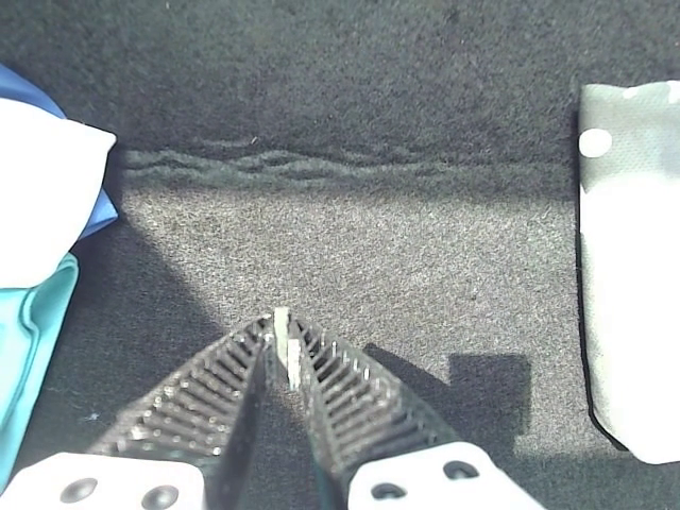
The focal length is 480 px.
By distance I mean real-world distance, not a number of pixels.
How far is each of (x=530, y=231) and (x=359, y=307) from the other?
0.253ft

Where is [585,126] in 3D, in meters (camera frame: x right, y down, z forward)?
(0.100, -0.047, 0.188)

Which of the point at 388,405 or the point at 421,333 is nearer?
the point at 388,405

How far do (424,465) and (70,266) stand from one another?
0.157m

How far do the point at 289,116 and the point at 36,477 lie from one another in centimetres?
14.6

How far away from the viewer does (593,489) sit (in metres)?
0.226

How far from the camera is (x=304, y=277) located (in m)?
0.203

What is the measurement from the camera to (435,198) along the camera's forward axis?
0.642 ft

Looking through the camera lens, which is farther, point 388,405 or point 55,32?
point 55,32

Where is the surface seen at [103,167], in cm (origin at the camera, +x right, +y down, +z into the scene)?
(-8.3, -3.0, 18.0)

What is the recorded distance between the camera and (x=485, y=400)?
0.216m

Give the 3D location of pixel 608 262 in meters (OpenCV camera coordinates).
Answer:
(0.114, 0.006, 0.199)

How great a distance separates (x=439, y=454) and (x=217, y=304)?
141 millimetres

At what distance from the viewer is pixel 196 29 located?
0.179 meters

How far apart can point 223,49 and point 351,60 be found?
0.157 feet

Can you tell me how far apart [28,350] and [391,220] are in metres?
0.157

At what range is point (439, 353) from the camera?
8.31 inches

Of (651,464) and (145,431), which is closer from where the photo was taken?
(145,431)

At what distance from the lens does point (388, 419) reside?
0.094 metres

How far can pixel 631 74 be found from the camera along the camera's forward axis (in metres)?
0.185

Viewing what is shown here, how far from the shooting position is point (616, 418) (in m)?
0.213
